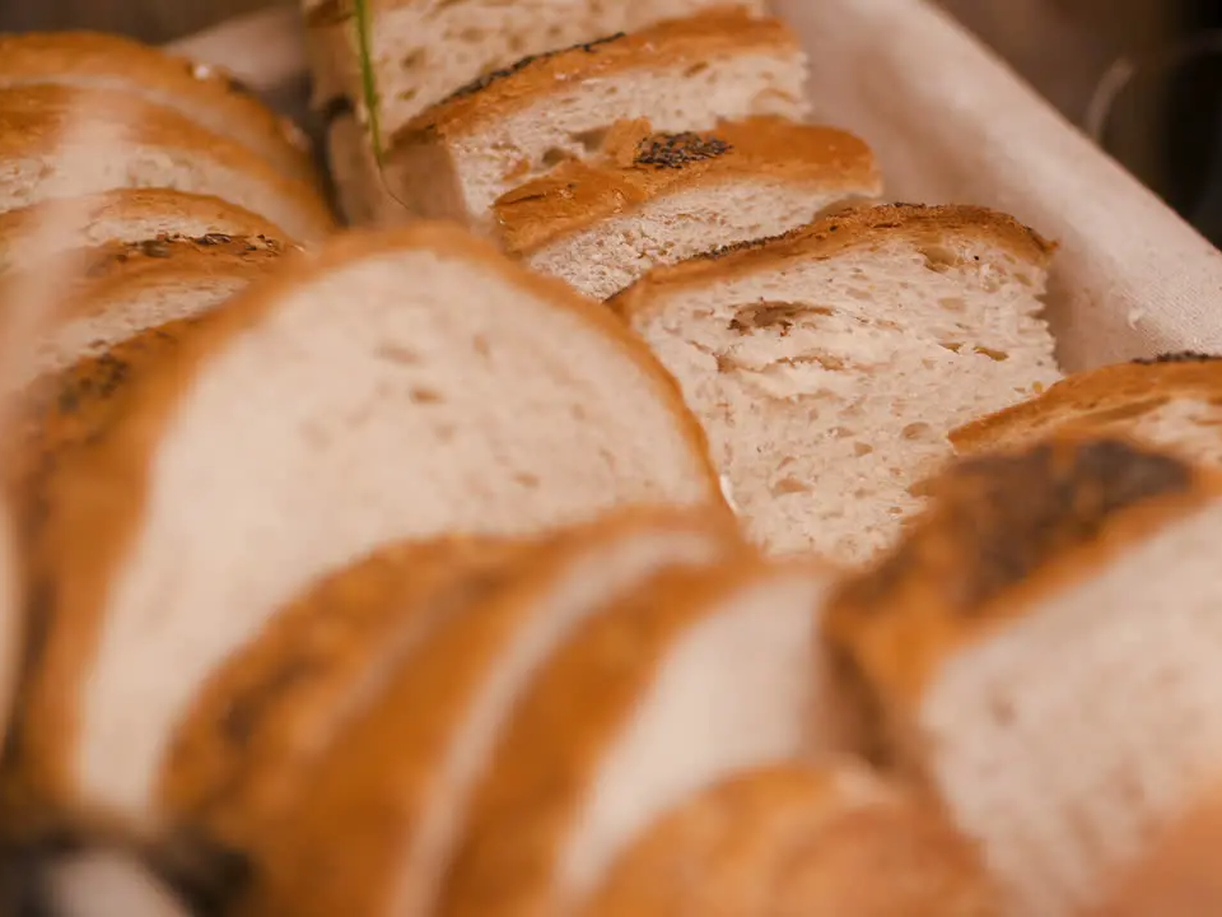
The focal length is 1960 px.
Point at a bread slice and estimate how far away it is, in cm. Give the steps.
Position in the image: (320, 474)
Endpoints: (36, 669), (598, 307)
Size in pixels = sqrt((598 - 36)^2 + (669 - 307)^2) = 668 px
True size: about 10.0 cm
Depth = focal length * true size / size in pixels = 1960 * 10.0 / 668 = 29.3 cm
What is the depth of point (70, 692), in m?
0.26
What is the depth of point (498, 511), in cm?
31.6
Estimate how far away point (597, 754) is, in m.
0.25
